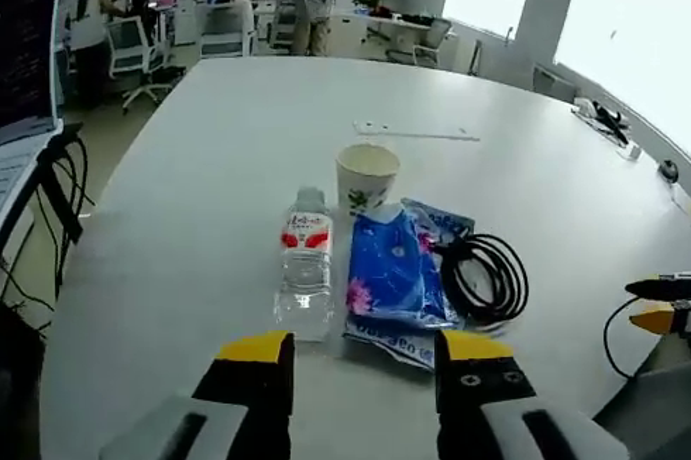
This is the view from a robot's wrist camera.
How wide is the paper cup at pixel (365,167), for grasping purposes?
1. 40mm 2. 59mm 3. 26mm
2
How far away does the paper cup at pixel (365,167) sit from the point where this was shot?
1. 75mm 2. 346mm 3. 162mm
2
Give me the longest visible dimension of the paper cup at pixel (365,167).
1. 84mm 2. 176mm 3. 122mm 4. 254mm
1
